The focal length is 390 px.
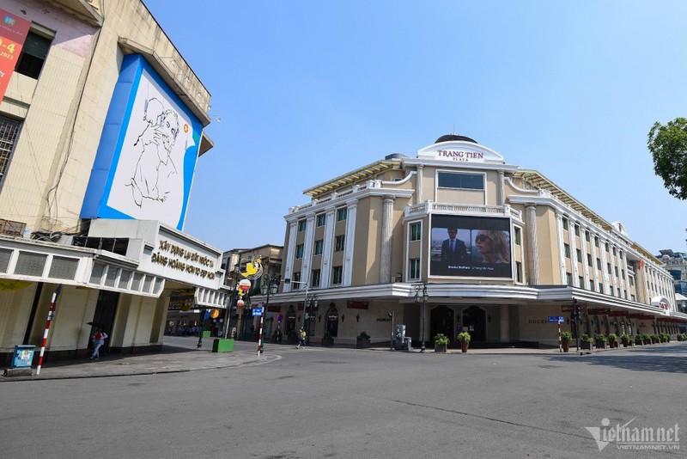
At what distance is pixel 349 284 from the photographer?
131ft

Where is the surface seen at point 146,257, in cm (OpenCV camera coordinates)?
(-799, 113, 1562)

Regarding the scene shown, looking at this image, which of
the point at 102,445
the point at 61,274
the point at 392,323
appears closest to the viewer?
the point at 102,445

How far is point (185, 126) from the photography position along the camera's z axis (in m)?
23.9

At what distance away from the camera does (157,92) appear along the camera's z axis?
67.4ft

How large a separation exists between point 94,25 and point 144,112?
4.08 metres

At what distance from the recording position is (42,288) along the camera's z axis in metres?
14.6

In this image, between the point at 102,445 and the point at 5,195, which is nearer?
the point at 102,445

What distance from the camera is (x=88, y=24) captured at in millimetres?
16125

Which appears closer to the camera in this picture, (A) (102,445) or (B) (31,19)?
(A) (102,445)

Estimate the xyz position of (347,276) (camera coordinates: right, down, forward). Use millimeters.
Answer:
(407, 4923, 40531)

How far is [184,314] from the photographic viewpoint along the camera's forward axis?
242 ft

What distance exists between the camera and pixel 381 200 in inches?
1614

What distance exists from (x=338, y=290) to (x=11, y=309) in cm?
2660

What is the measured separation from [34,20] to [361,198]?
30.9 metres

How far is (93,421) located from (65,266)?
7.93 meters

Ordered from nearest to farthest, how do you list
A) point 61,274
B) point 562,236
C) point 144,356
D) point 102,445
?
point 102,445 < point 61,274 < point 144,356 < point 562,236

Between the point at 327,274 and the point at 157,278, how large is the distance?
88.7 ft

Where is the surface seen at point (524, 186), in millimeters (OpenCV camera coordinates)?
(21157, -5076, 45094)

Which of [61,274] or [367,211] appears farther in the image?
[367,211]

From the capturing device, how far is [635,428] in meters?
6.54

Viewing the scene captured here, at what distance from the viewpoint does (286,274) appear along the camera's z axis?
4841 centimetres

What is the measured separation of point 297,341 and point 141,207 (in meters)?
25.4
